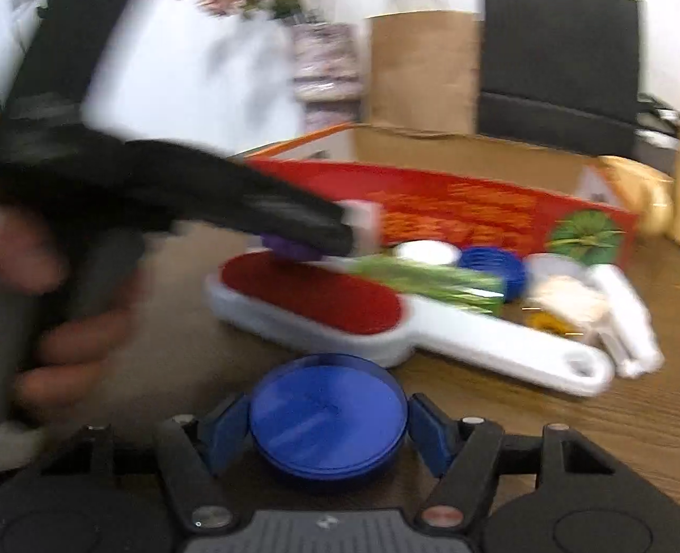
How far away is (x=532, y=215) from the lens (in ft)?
0.86

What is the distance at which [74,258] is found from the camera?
0.11 metres

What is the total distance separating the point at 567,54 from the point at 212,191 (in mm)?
556

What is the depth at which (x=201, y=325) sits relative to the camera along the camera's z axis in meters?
0.24

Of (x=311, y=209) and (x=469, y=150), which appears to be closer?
(x=311, y=209)

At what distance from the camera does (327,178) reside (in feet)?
1.03

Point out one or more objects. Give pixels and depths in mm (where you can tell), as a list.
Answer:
- white lint brush [486, 344]: 187 mm
- purple cup [282, 246]
- flat round blue disc [328, 419]: 132 mm

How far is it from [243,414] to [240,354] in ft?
0.31

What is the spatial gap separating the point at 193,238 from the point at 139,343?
0.525 ft

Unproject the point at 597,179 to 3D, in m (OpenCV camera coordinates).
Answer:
(0.271, -0.108, 0.343)

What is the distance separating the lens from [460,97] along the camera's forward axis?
1.829 feet

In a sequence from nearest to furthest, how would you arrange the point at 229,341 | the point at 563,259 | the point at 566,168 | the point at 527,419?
1. the point at 527,419
2. the point at 229,341
3. the point at 563,259
4. the point at 566,168

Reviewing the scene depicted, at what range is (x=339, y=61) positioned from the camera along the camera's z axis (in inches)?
23.74

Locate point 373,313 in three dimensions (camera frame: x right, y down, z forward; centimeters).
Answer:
(1.7, 1.9, 20.0)

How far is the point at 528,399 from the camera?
6.98 inches

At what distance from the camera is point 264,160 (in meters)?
0.33

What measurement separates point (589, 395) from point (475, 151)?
1.227ft

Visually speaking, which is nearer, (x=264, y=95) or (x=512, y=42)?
(x=512, y=42)
